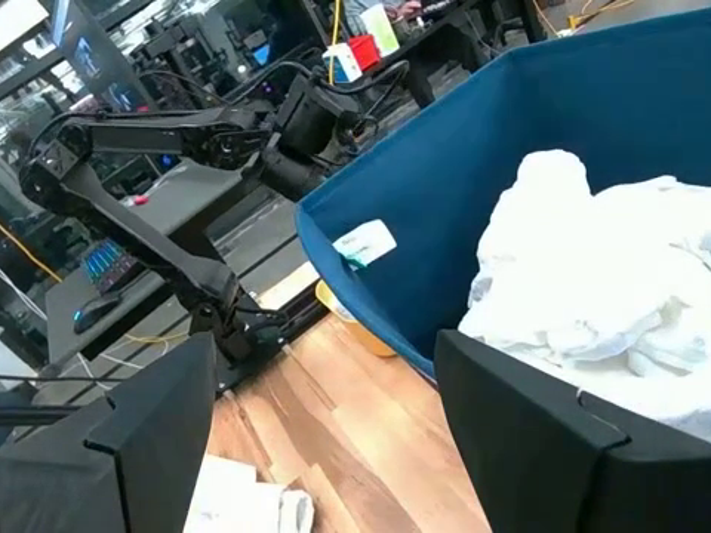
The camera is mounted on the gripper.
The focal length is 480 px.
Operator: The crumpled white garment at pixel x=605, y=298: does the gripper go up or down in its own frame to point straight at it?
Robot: down
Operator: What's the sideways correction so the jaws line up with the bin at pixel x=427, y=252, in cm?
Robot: right 12.1 cm
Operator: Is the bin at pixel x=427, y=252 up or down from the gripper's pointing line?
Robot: down
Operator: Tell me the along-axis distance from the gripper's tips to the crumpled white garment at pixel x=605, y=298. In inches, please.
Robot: roughly 6.2 in
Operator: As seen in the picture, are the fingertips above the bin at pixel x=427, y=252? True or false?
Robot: false
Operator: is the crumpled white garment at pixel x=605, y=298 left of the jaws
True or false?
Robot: false
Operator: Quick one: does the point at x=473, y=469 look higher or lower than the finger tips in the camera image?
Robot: lower
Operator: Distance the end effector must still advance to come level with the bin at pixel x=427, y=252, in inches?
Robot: roughly 13.4 in
